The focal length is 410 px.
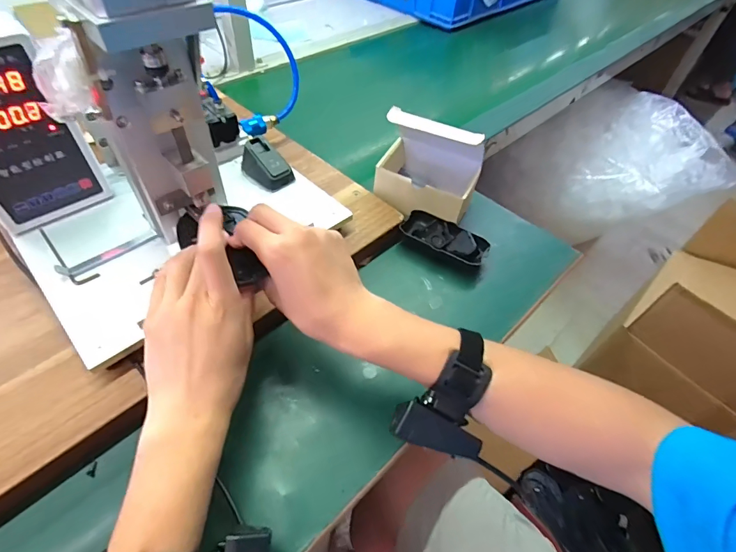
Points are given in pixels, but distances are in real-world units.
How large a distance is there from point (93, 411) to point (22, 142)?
268 mm

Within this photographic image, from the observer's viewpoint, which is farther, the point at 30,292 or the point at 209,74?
the point at 209,74

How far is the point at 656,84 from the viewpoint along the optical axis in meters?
1.732

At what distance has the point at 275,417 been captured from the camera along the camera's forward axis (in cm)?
37.7

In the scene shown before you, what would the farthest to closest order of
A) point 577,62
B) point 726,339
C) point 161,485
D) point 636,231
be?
point 636,231 → point 577,62 → point 726,339 → point 161,485

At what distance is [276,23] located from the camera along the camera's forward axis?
91.6 centimetres

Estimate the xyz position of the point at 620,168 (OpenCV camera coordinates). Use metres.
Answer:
(0.652, -0.278, 1.048)

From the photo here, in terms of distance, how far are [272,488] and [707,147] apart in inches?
52.41

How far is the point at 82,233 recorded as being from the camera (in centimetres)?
46.1

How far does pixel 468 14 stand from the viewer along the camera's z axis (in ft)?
3.388

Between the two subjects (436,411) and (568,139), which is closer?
(436,411)

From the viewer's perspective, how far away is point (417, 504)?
0.470 meters

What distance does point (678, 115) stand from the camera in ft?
3.748

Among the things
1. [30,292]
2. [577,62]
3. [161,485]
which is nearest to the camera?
[161,485]

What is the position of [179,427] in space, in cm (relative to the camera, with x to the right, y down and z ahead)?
(-13.0, 10.5, 28.1)

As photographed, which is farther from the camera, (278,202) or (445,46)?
(445,46)

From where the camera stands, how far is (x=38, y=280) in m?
0.397

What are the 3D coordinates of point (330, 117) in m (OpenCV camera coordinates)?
(-0.095, -0.402, 1.030)

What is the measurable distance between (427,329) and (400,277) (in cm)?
16.3

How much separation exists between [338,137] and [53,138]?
2.372ft

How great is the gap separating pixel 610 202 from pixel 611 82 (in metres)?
0.396

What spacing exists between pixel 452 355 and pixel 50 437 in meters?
0.329

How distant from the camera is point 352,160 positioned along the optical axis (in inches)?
42.05
